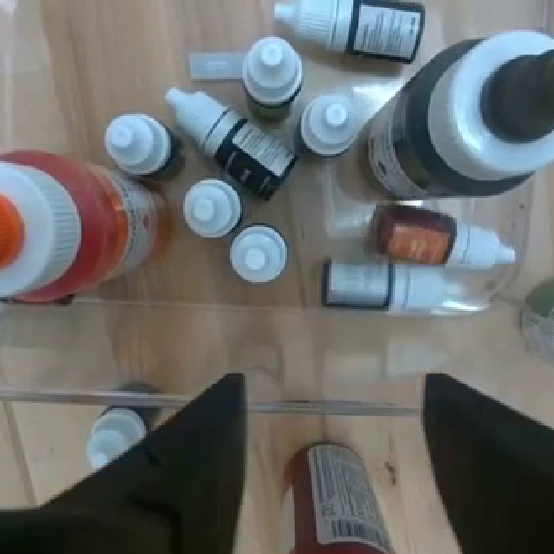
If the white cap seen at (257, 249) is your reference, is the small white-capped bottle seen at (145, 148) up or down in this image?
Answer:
up
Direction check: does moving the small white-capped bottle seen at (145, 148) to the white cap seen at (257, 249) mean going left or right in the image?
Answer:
right
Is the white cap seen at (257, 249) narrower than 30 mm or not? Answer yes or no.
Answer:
yes
